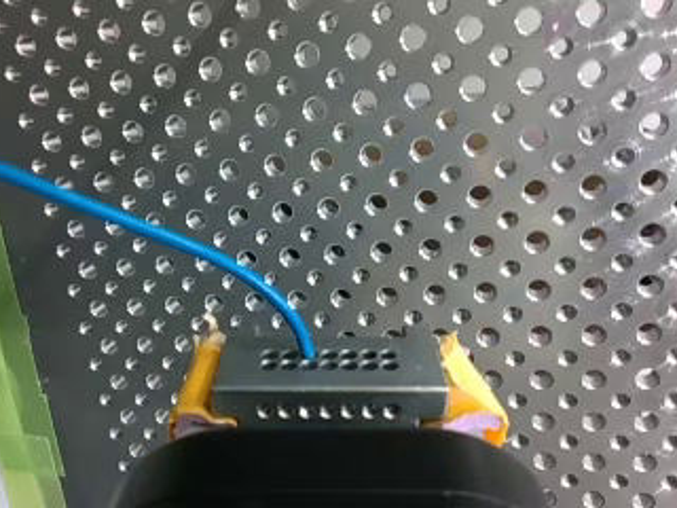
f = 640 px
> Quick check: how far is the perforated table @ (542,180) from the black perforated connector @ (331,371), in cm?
16.0
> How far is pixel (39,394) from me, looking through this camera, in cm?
32.9
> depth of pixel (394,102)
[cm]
24.4
